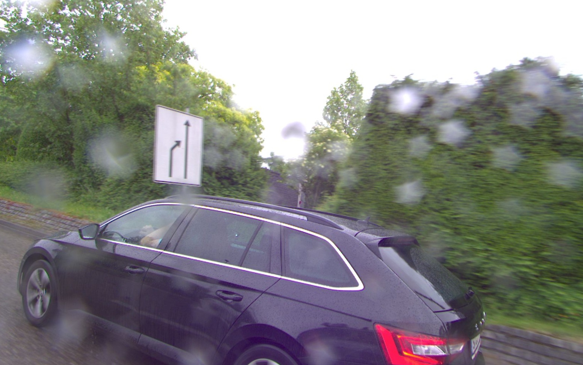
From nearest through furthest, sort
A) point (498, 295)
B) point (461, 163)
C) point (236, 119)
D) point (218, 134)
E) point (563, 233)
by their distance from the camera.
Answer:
1. point (563, 233)
2. point (498, 295)
3. point (461, 163)
4. point (218, 134)
5. point (236, 119)

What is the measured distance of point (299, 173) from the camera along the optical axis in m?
15.3

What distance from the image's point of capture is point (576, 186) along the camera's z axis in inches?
191

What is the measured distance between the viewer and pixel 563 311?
4.59 meters

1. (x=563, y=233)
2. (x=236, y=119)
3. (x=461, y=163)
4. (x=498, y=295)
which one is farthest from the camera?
(x=236, y=119)

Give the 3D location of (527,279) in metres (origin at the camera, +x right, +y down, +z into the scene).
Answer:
(3.25, 1.27, 4.89)

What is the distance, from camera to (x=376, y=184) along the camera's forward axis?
614 centimetres

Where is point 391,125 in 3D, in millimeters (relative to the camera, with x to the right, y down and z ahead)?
(1741, -954, 6459)

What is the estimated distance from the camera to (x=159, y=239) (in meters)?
3.45

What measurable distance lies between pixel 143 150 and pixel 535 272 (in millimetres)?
9692

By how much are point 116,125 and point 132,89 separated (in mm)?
1237

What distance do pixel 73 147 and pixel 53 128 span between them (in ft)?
3.98

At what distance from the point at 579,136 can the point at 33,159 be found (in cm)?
1843

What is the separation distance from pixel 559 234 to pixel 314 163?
383 inches

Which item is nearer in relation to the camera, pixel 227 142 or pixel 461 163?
pixel 461 163

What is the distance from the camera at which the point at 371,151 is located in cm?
646

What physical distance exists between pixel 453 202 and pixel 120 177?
8.71m

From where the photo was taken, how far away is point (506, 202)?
5109 millimetres

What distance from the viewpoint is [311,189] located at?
1503cm

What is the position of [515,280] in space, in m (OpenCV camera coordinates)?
(3.09, 1.30, 4.92)

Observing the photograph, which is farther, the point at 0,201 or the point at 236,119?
the point at 236,119

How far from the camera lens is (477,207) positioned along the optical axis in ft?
17.4
